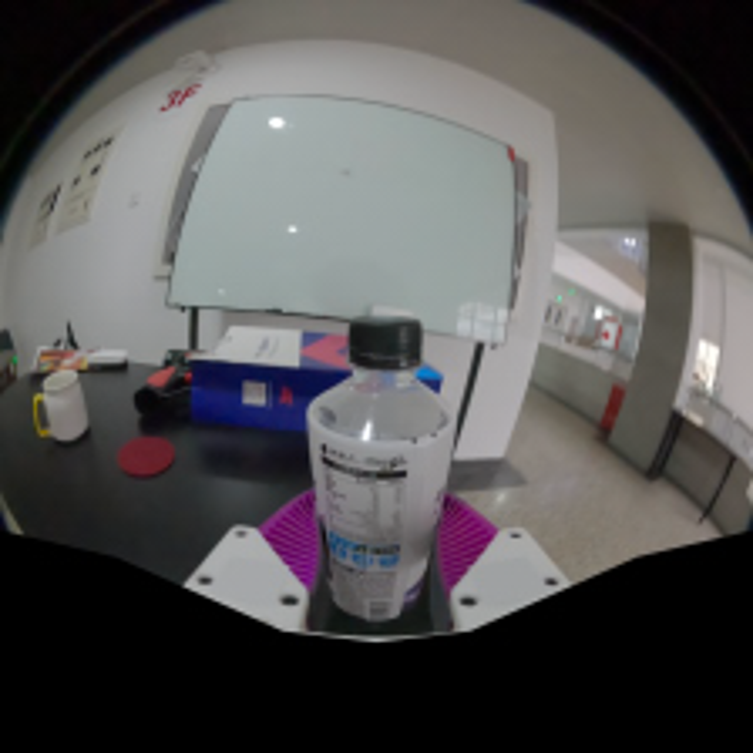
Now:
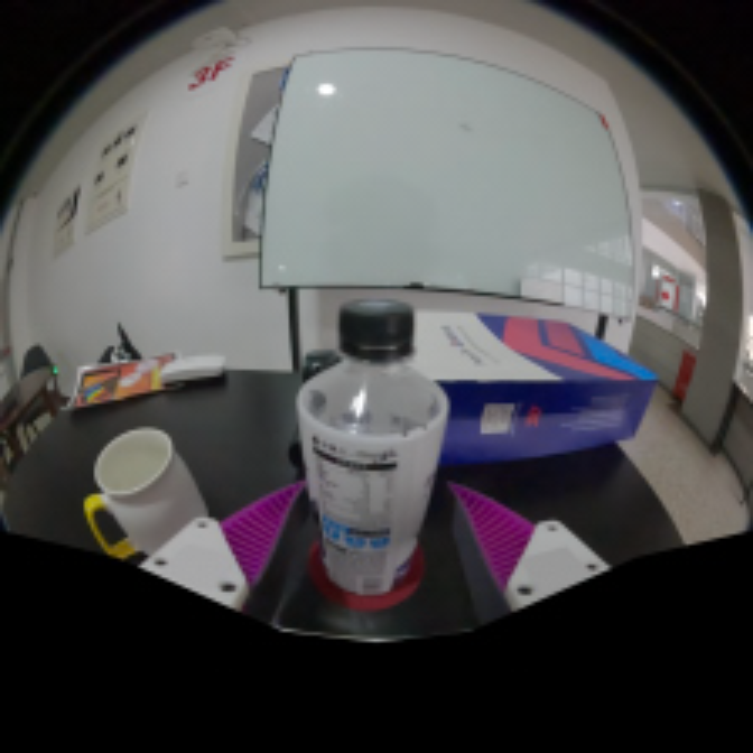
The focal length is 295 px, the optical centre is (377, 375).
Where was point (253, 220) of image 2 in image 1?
[177, 245]
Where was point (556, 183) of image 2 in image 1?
[426, 218]
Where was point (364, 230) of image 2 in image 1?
[246, 263]
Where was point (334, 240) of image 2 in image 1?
[223, 270]
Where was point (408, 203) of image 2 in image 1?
[282, 241]
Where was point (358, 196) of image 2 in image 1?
[245, 235]
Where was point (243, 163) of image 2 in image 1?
[181, 193]
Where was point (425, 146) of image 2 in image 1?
[306, 191]
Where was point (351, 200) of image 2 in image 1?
[239, 237]
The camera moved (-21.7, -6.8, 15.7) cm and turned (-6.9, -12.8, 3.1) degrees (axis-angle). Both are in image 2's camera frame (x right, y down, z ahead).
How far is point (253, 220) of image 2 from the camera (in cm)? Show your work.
Match in image 1: (177, 245)
Lens distortion: too large to triangulate
Depth by eye ≈ 101.2 cm
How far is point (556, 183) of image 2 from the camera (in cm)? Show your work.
Match in image 1: (426, 218)
Lens distortion: too large to triangulate
Depth by eye ≈ 60.9 cm
